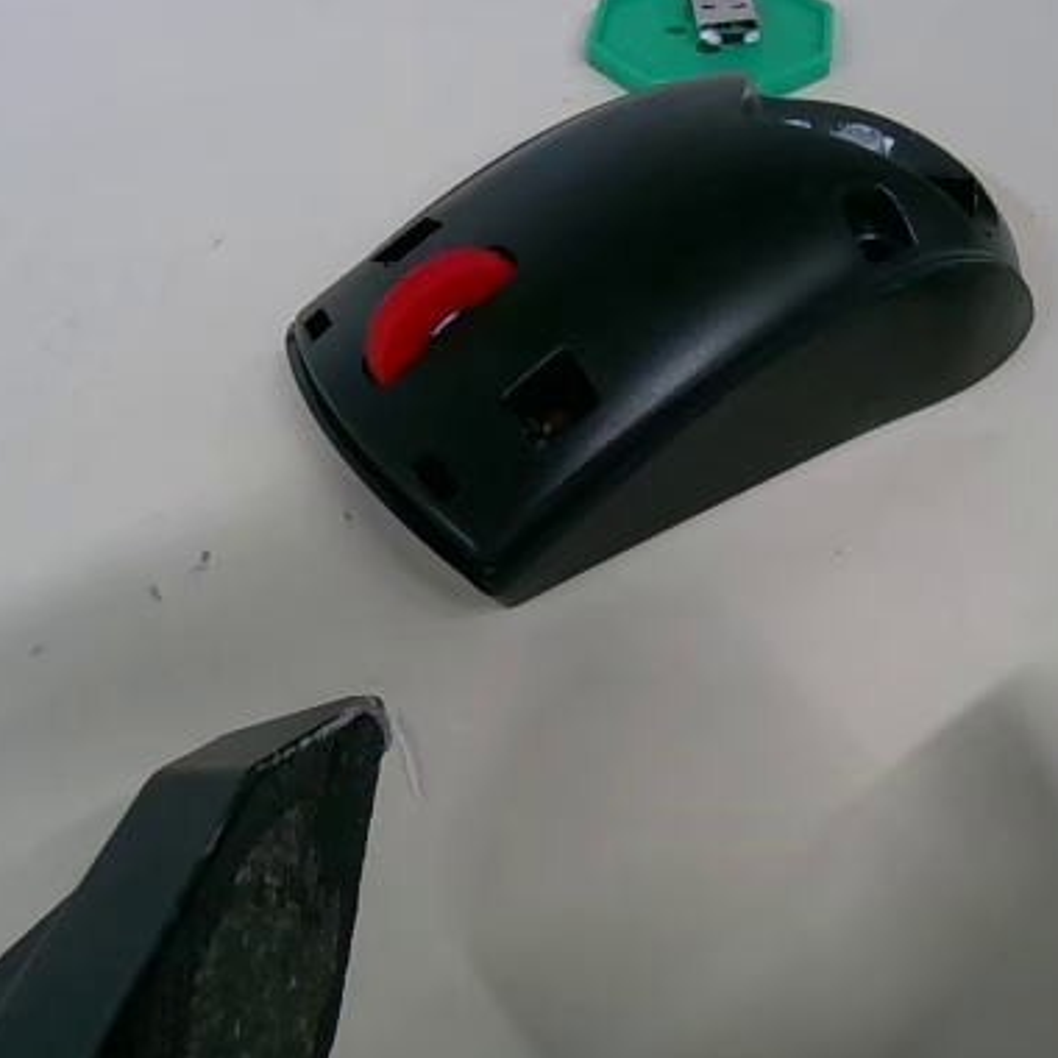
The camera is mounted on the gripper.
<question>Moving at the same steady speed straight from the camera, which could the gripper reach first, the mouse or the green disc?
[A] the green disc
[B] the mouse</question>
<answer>B</answer>
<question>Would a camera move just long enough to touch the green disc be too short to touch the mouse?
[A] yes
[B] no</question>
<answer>B</answer>
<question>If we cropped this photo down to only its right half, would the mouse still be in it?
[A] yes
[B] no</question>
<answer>A</answer>
